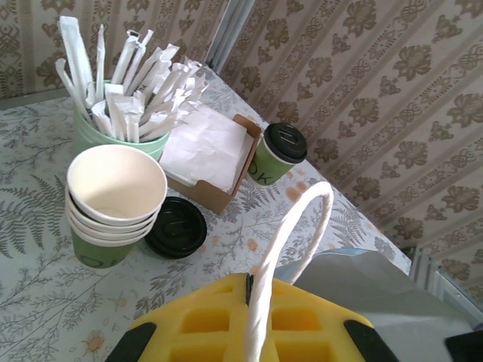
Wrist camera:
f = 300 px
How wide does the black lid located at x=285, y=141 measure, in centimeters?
Approximately 8.6 centimetres.
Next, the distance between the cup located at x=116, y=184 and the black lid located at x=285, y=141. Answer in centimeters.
It's about 29.4 centimetres.
